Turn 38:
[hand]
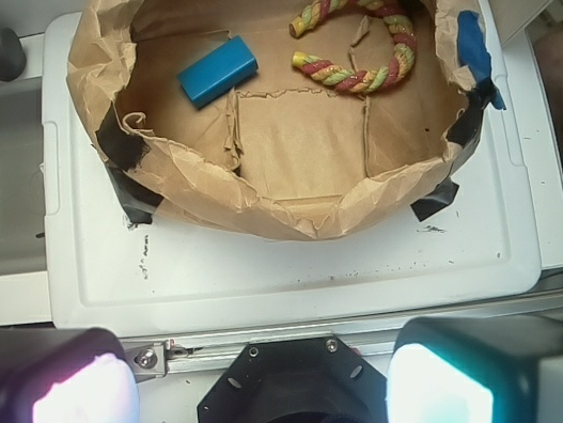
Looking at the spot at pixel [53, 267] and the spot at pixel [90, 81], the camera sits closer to the spot at pixel [90, 81].
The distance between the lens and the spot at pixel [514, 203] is 299 mm.
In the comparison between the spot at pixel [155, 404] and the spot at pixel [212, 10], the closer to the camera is the spot at pixel [155, 404].
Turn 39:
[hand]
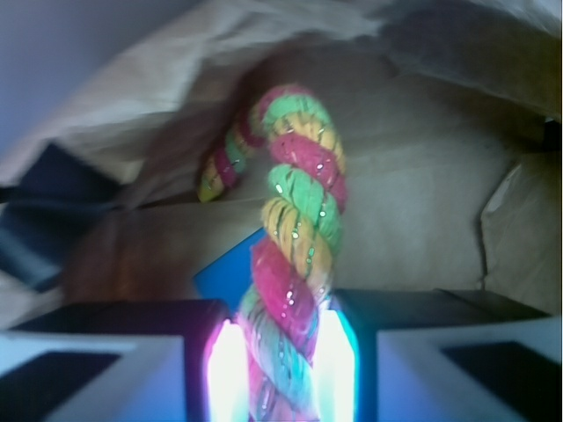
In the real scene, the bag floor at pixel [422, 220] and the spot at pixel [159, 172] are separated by 141 mm, point to point.
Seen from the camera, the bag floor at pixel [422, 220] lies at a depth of 147 mm.
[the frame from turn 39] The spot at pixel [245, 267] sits 147 mm from the camera.
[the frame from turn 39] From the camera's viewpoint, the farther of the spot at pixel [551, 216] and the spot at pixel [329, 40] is the spot at pixel [551, 216].
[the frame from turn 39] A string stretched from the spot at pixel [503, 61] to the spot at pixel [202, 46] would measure 98 mm.
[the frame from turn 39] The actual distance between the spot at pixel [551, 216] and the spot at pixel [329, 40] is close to 144 mm.
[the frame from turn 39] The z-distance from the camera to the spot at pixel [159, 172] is 155 mm.
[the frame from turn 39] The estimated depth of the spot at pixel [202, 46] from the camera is 73 mm.
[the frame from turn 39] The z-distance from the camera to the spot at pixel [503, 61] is 88 mm.
